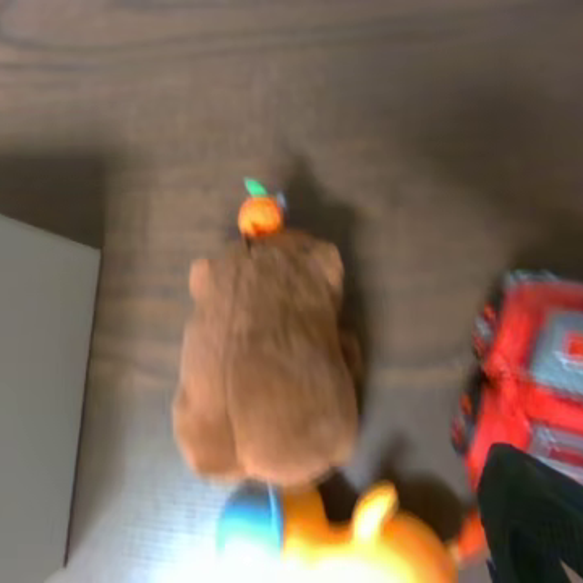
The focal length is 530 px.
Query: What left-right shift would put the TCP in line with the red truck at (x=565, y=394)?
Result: Something like 4.8 in to the right.
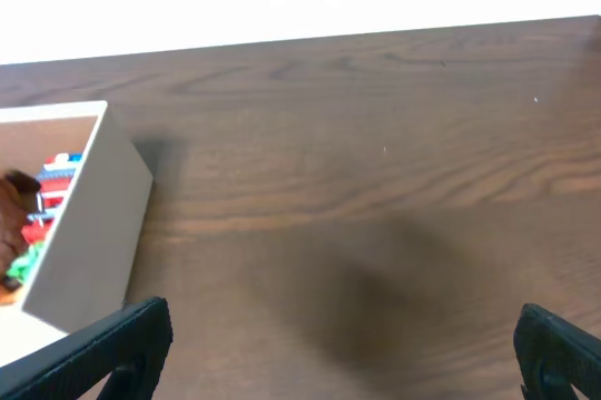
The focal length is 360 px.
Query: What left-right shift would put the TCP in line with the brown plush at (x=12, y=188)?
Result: Something like 11.5 in to the left.
